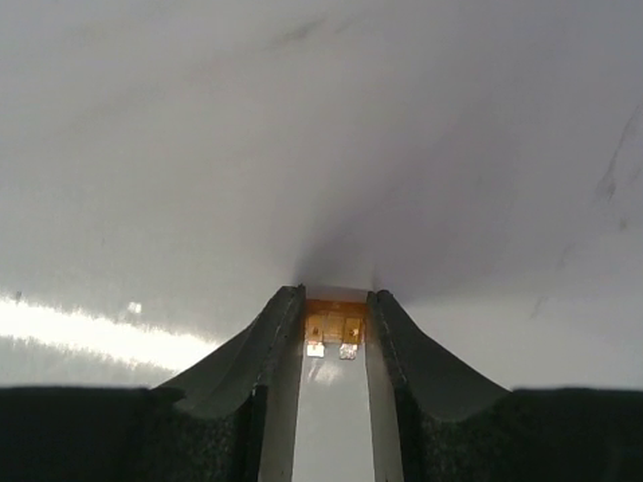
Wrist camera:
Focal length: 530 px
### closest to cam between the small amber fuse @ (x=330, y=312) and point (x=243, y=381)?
point (x=243, y=381)

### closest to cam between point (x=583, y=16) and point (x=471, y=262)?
point (x=583, y=16)

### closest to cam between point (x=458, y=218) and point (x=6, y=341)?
point (x=458, y=218)

